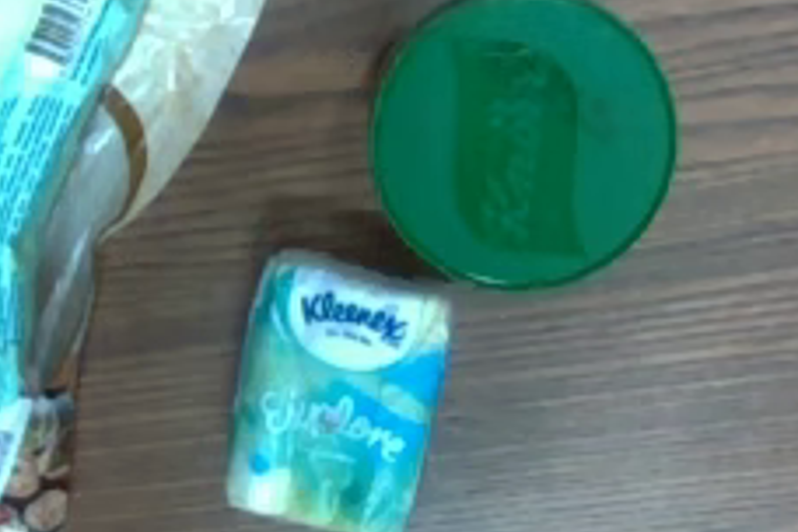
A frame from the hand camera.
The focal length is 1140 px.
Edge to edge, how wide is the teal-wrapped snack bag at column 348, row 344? 5 centimetres
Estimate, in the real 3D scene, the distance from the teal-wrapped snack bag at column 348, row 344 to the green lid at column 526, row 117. 10 centimetres
